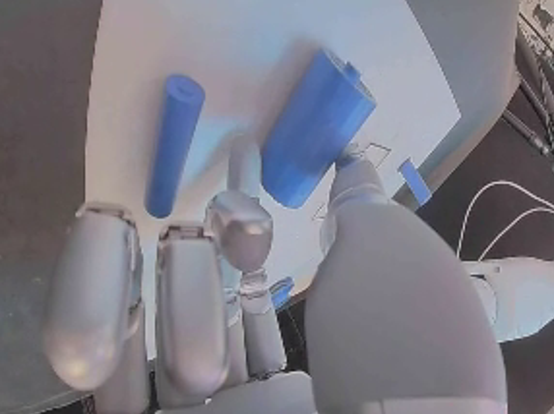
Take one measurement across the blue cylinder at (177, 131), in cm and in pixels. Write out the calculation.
Physical size: about 4.8 cm
Endpoints: (164, 216), (187, 75)
Apparent size = sqrt((187 - 164)^2 + (216 - 75)^2) = 143 px
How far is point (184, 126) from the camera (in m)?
0.08
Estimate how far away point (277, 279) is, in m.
0.34
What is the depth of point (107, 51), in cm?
6.2
